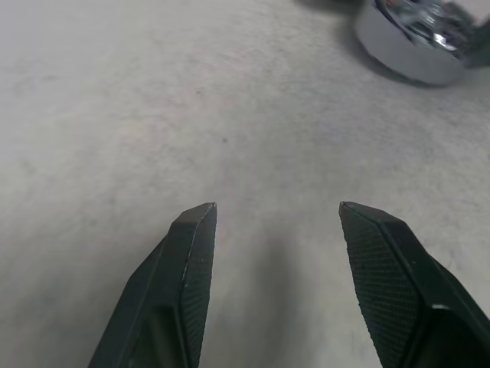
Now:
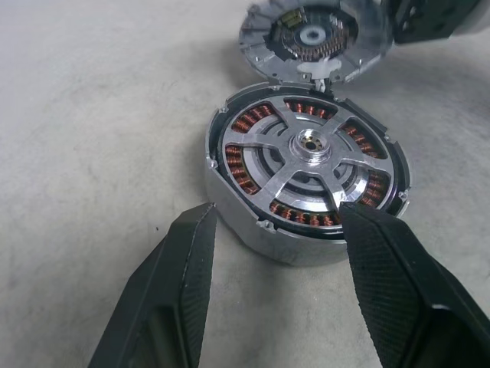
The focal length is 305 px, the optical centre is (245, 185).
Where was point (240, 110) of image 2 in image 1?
moved
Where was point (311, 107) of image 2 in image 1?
moved
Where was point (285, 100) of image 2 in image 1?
moved
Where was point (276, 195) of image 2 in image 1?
moved
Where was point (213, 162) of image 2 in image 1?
moved
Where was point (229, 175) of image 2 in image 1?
moved
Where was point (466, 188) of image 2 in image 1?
[431, 176]
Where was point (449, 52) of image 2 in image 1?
hidden
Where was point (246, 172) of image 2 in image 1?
moved
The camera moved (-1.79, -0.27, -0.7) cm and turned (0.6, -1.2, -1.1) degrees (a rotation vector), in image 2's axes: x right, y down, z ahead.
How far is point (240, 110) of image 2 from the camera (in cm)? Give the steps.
In image 1: it moved, so can't triangulate
Depth ≈ 13.4 cm
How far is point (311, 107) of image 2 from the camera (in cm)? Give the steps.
In image 1: it moved, so can't triangulate
Depth ≈ 14.3 cm
